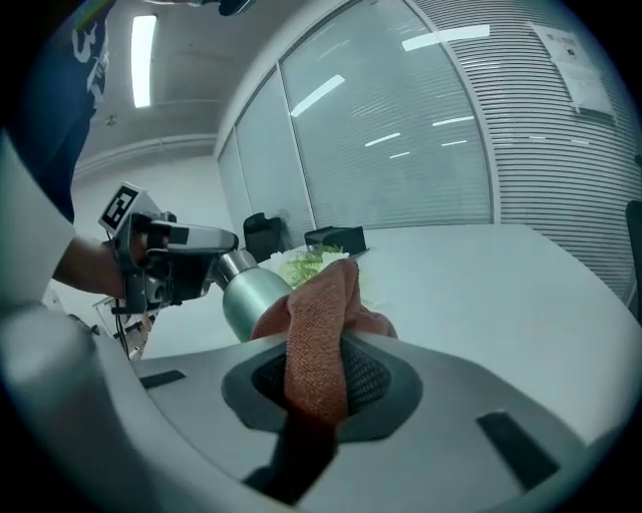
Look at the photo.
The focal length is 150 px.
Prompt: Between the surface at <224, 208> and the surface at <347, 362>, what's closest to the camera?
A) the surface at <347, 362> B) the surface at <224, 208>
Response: A) the surface at <347, 362>

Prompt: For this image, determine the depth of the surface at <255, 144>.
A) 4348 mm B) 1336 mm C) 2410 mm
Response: B) 1336 mm

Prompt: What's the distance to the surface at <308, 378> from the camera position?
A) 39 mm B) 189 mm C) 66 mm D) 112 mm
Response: C) 66 mm

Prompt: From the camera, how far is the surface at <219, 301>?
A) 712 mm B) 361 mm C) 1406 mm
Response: B) 361 mm

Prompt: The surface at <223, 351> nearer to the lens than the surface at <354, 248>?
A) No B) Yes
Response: B) Yes

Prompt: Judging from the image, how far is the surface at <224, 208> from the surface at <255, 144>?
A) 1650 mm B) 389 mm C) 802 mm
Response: A) 1650 mm

